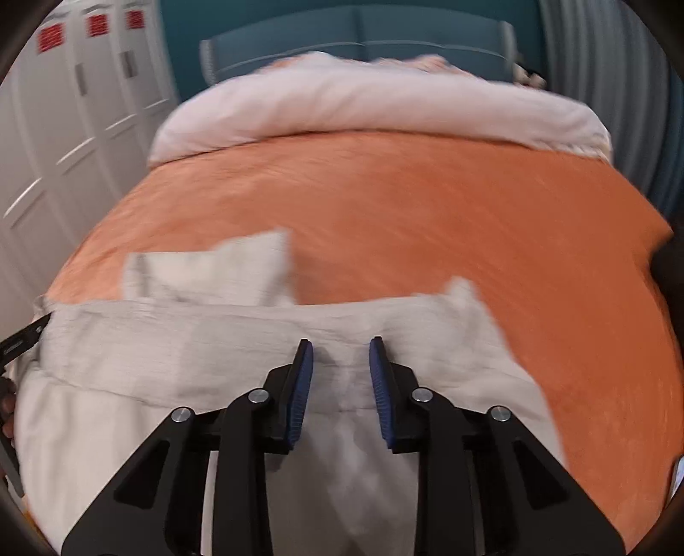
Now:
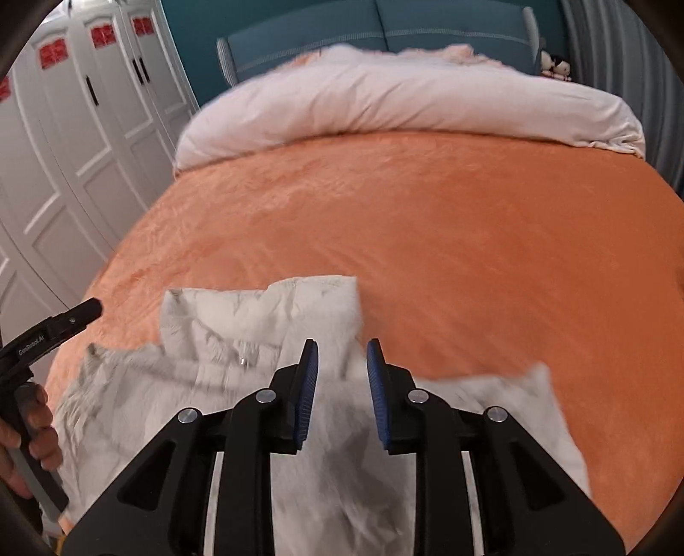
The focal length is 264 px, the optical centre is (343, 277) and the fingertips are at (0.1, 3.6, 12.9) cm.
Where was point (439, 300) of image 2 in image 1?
[377, 265]
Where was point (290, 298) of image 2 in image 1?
[233, 252]
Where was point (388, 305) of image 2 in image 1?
[328, 266]
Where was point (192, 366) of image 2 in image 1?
[146, 310]
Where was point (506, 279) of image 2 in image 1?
[447, 251]
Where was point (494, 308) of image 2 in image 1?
[432, 273]
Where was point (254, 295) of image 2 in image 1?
[205, 253]
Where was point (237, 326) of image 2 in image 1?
[189, 279]
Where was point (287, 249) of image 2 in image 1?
[246, 225]
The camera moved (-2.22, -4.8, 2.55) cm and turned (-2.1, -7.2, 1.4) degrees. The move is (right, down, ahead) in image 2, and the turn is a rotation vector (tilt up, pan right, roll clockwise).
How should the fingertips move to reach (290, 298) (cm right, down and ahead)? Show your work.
Same point in image 1: (233, 252)
Lens distortion: small
Without the rotation = (233, 252) rotated by (2.1, 7.2, -1.4) degrees = (269, 246)
Disparity in y = 246 - 298 = -52 px
Pixels from centre = 246 - 277 = -31 px
Depth = (focal length * move down - pixels from centre * move ahead) / disparity = (264 * (-4.8) - (-31) * 2.55) / (-52) = (-1267.2 - (-79.05)) / (-52) = -1188.15 / (-52) = 22.8 cm
Right of the camera = (x - centre x) * depth / focal length = (290 - 343) * 22.8 / 264 = -4.6 cm
Down from the camera = (y - centre y) * depth / focal length = (298 - 277) * 22.8 / 264 = 1.8 cm
From the fingertips = (right, down, depth) - fingertips = (-4.6, 1.8, 22.8) - (0.1, 3.6, 12.9) = (-4.7, -1.8, 9.9) cm
Is that point where the fingertips would close? no
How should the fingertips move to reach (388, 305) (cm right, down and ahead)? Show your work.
Same point in image 1: (328, 266)
Lens distortion: small
Without the rotation = (328, 266) rotated by (2.1, 7.2, -1.4) degrees = (361, 256)
Disparity in y = 256 - 305 = -49 px
Pixels from centre = 256 - 277 = -21 px
Depth = (focal length * move down - pixels from centre * move ahead) / disparity = (264 * (-4.8) - (-21) * 2.55) / (-49) = (-1267.2 - (-53.55)) / (-49) = -1213.65 / (-49) = 24.8 cm
Right of the camera = (x - centre x) * depth / focal length = (388 - 343) * 24.8 / 264 = 4.2 cm
Down from the camera = (y - centre y) * depth / focal length = (305 - 277) * 24.8 / 264 = 2.6 cm
From the fingertips = (right, down, depth) - fingertips = (4.2, 2.6, 24.8) - (0.1, 3.6, 12.9) = (4.1, -1.0, 11.9) cm
Is that point where the fingertips would close? no
